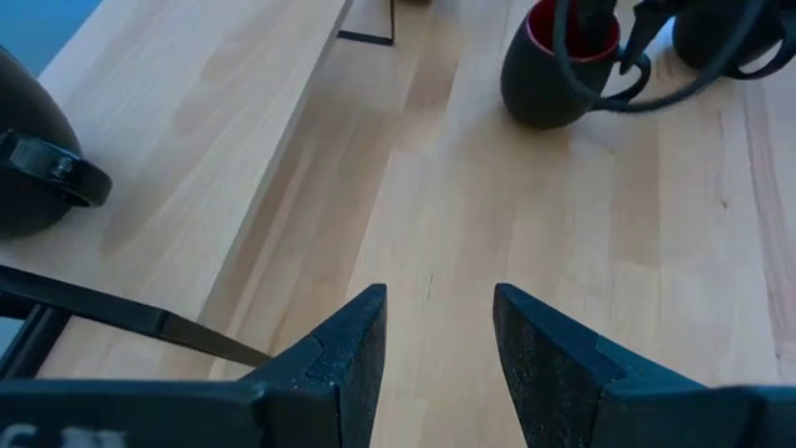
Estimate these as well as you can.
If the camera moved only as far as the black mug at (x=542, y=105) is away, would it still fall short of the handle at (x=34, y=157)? No.
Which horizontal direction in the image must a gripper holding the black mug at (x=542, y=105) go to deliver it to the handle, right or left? Left.
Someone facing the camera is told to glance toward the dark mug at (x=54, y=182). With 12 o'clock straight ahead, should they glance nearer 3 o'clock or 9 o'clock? 3 o'clock.
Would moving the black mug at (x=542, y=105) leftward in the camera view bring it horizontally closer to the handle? Yes.
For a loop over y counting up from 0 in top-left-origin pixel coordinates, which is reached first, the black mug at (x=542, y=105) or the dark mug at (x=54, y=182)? The black mug.
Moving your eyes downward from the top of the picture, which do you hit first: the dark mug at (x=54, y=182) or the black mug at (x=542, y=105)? The black mug.
